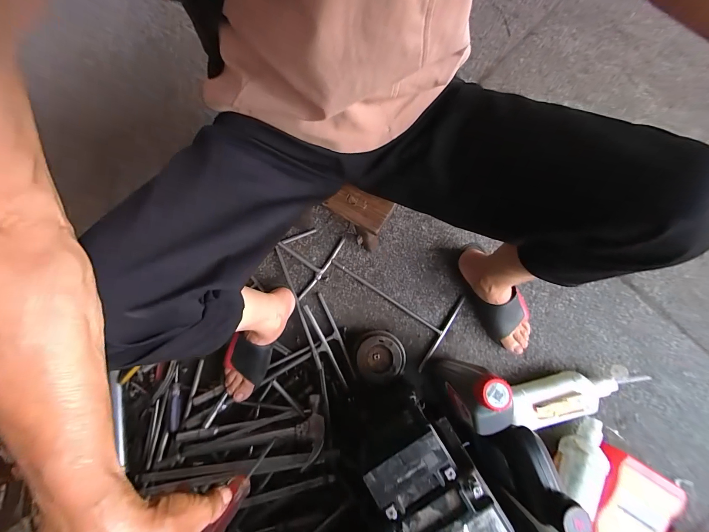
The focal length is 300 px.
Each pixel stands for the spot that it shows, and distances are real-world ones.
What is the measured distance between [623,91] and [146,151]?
120.4cm

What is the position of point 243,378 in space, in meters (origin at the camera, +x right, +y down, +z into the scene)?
(-0.216, 0.218, 0.579)

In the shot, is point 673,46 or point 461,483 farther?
point 673,46

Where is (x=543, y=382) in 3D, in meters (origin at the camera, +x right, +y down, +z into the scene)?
(0.389, 0.241, 0.616)

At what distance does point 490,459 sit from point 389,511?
24.3cm

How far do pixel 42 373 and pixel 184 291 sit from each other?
0.098 metres

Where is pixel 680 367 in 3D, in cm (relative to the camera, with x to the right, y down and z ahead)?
(66.4, 20.7, 61.0)

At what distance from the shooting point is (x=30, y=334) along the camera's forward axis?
17.1 cm

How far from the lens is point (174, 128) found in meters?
0.768

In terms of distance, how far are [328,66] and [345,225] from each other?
491mm

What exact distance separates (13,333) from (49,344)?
17 millimetres

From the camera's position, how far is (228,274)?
0.308 meters

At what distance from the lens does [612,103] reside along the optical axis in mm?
744

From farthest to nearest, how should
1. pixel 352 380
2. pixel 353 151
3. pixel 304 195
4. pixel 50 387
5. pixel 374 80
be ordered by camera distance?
pixel 352 380 > pixel 304 195 > pixel 353 151 > pixel 374 80 > pixel 50 387

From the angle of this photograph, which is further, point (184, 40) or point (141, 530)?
point (184, 40)

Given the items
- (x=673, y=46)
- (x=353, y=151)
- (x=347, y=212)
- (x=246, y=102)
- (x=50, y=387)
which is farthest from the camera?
(x=673, y=46)

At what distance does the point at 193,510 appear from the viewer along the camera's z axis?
22.3 centimetres

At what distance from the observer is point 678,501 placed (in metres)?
0.504

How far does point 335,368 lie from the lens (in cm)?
63.2

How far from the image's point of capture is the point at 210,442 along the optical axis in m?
0.567

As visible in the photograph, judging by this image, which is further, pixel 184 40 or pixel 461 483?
pixel 184 40

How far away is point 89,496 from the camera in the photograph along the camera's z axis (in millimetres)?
175

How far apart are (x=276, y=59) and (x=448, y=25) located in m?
0.130
